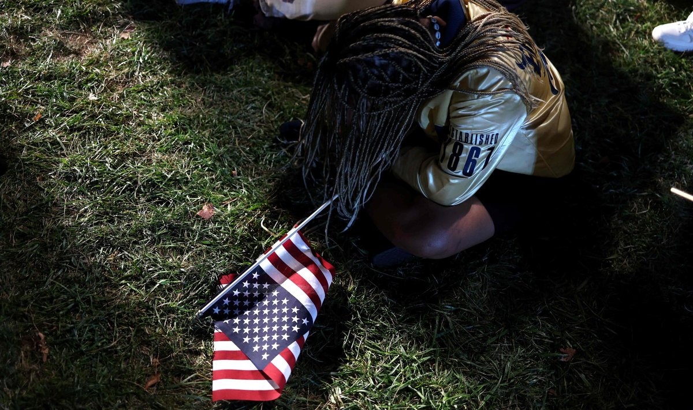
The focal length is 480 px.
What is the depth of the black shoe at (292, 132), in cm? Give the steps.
Edge pixels: (279, 129), (301, 129)
Real span parallel to the image plane ≈ 12.7 cm
Apparent span = 301 - 279 = 22 px
Depth = focal length × real span / apparent span = 480 × 12.7 / 22 = 277.1 cm
